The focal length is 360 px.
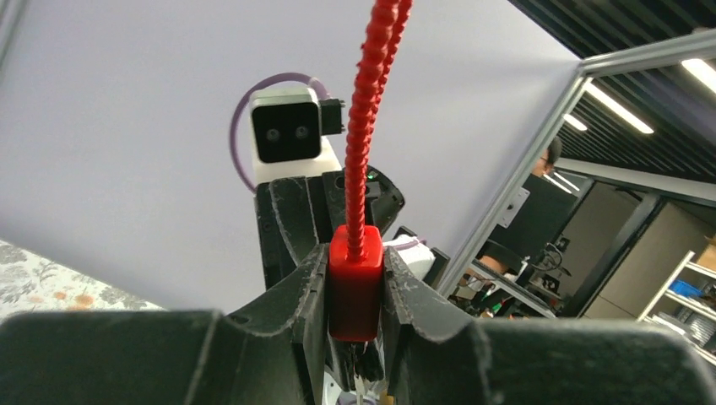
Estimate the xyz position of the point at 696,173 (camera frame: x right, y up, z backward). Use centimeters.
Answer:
(344.5, 33.7, -367.8)

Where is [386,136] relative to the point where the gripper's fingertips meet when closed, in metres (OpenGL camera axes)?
(0.060, 0.171, -0.641)

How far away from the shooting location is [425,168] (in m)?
0.816

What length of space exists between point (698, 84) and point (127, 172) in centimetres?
358.4

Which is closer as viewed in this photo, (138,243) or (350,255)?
(350,255)

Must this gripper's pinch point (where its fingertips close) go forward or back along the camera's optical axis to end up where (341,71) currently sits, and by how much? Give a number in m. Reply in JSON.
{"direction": "forward", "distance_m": 0.603}

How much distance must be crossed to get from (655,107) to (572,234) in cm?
248.1

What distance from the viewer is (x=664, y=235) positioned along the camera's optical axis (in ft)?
12.963

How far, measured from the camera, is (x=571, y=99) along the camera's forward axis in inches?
31.72

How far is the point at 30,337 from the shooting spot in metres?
0.033

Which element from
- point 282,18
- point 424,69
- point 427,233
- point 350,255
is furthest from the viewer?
point 427,233

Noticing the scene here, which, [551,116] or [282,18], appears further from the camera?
[551,116]

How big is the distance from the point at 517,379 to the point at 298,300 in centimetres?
6.3

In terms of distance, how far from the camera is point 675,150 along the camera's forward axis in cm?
353.8

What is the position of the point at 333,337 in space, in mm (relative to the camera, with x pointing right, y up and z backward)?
(-9, -45, -125)

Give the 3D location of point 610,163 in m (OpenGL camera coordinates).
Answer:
(3.239, 0.558, -4.652)

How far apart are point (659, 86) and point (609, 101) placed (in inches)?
19.78

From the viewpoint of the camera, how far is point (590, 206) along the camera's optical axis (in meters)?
5.063

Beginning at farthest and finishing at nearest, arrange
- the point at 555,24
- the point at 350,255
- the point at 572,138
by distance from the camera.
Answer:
the point at 572,138 → the point at 555,24 → the point at 350,255

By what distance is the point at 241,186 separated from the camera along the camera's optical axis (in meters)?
0.785

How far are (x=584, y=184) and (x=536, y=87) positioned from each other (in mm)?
5103

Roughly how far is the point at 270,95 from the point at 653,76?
355.7cm

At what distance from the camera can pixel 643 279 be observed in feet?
12.964

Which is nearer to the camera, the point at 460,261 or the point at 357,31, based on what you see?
the point at 357,31

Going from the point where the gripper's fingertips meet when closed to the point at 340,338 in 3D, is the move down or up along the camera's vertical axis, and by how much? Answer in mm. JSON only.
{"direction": "down", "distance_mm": 27}

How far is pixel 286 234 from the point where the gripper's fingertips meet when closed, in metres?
0.058

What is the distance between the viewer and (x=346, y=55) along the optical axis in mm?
746
